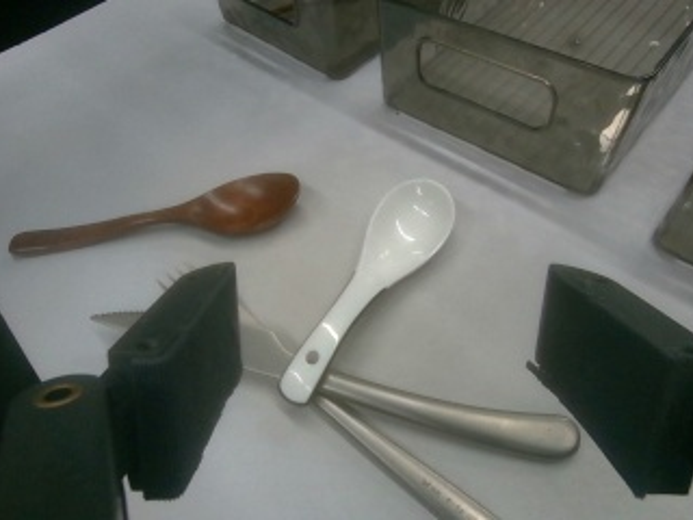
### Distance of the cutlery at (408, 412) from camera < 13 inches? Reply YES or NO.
YES

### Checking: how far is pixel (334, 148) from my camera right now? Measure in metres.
Roughly 0.307 metres.

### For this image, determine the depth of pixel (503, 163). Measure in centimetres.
It's roughly 28.2 centimetres from the lens.

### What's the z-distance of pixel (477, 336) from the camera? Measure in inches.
8.8 inches or so.

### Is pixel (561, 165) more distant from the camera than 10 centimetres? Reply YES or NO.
YES

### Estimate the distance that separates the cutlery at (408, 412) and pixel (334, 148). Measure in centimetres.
Best guess: 17.7 centimetres.

